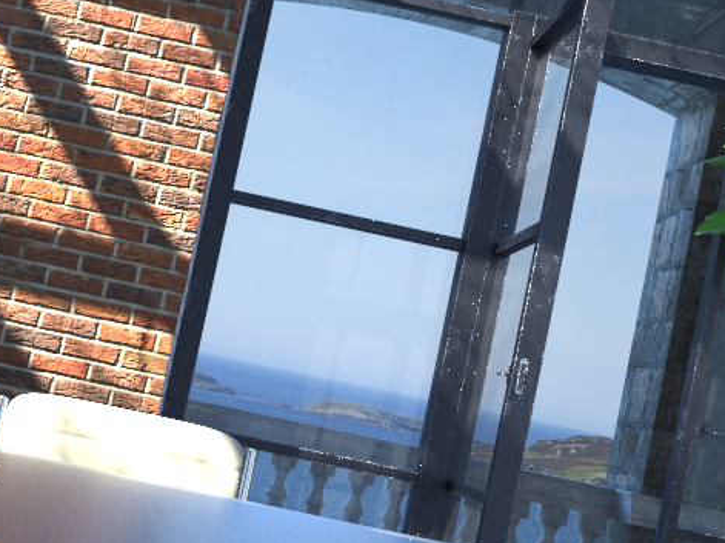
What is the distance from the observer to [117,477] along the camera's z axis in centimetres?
242

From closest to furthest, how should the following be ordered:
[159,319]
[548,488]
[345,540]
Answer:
[345,540]
[159,319]
[548,488]

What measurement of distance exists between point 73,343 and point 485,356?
1392mm

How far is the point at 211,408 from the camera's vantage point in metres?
4.73

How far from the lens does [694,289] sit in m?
8.16

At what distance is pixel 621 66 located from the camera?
505cm

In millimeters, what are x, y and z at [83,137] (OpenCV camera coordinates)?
(-884, -426, 4287)

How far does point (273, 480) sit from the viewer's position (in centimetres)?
473

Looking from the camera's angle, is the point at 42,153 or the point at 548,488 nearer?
the point at 42,153

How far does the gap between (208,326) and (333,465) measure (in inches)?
25.6

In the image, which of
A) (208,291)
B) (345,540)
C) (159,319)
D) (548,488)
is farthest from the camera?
(548,488)

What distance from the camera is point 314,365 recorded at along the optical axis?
188 inches

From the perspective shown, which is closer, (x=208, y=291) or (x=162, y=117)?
(x=162, y=117)

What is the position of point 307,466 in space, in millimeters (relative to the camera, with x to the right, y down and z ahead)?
(-194, 683, 4748)

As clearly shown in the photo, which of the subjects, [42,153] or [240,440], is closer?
[42,153]

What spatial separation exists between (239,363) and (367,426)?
19.7 inches

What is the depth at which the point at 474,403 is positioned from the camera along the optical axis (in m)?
4.66

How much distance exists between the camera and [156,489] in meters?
2.33

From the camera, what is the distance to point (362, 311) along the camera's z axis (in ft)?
15.8

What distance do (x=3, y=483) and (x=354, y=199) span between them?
3.08 m

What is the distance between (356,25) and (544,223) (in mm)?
1254

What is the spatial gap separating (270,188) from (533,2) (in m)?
1.16

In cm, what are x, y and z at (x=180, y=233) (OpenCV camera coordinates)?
(-58, -12, 430)
